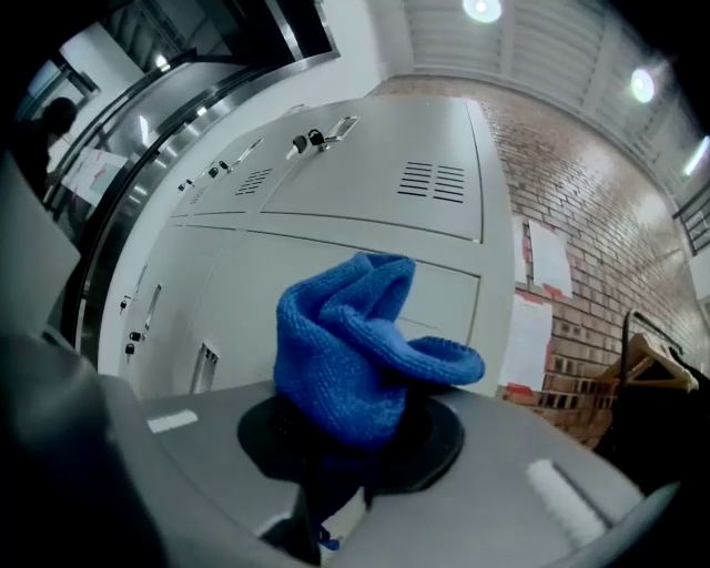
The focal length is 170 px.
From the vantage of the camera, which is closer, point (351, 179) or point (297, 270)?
point (297, 270)

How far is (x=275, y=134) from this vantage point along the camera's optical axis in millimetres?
335

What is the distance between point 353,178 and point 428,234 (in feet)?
0.382

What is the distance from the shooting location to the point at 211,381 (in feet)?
0.434

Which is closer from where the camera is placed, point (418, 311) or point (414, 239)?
point (418, 311)

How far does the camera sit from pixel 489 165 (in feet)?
0.470

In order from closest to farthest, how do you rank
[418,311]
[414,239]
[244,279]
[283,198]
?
[418,311], [414,239], [244,279], [283,198]

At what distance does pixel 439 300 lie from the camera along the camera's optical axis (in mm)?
112

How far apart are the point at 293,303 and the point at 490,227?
164 mm

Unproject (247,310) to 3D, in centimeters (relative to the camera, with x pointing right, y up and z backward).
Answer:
(-10.8, -2.7, -14.9)

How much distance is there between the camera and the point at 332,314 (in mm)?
68

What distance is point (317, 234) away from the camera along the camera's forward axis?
159mm

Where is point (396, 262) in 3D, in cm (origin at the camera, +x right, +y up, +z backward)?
(2.3, 1.2, -9.4)

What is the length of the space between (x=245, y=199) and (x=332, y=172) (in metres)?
0.155

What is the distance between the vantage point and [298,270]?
5.89 inches

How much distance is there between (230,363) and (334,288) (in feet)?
0.483

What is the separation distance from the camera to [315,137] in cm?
20.2

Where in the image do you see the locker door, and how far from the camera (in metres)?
(444, 294), 0.112 metres

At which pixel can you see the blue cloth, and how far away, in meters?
(357, 353), 0.061 meters
